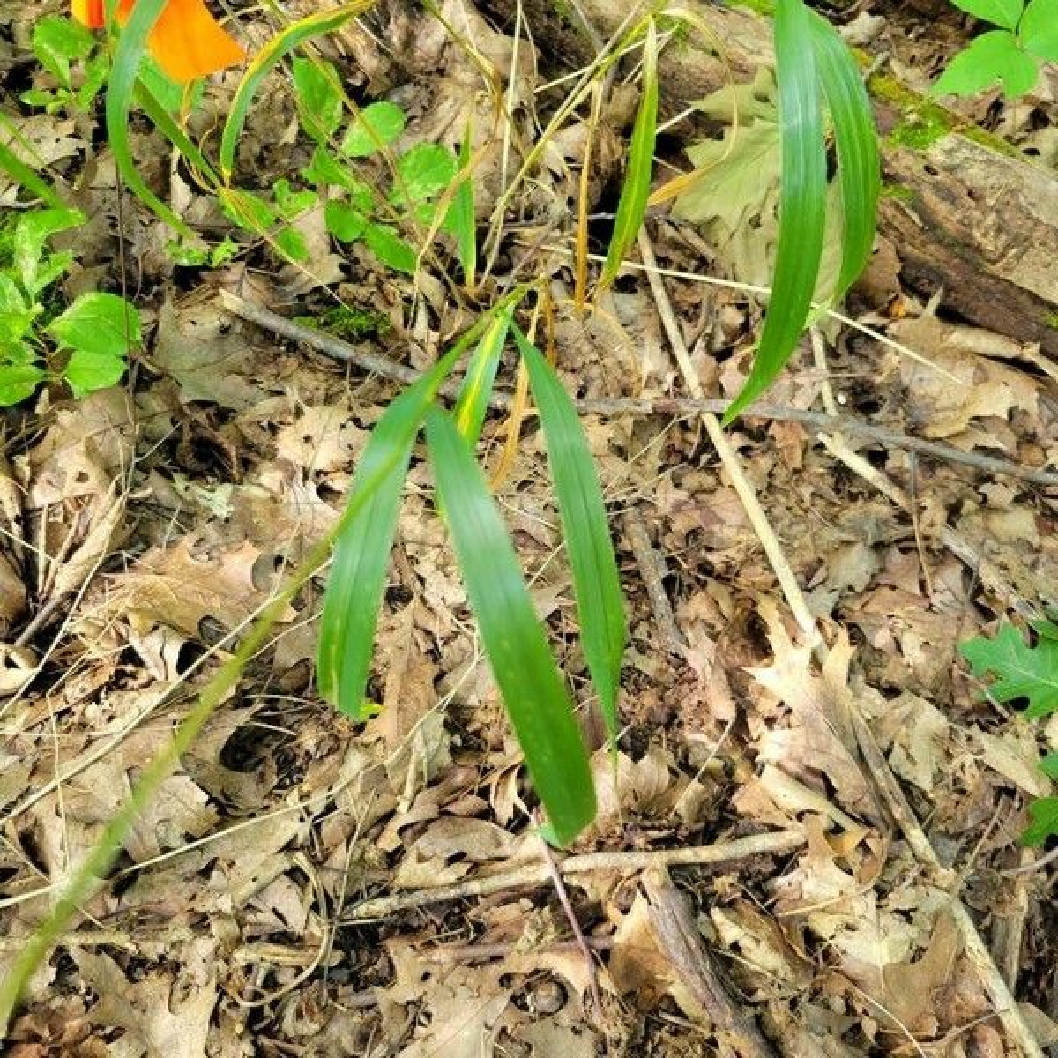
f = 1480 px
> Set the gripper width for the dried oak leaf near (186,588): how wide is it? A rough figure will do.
about 6 cm
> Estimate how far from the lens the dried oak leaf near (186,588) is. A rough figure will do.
about 87 cm
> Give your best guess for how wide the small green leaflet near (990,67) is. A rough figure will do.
about 4 cm
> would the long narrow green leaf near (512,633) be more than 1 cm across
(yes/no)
yes
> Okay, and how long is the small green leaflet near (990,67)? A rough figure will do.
about 6 cm
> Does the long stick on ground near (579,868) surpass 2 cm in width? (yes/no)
no
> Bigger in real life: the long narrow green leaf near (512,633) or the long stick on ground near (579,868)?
the long stick on ground
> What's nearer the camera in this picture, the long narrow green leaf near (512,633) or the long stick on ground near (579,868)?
the long narrow green leaf
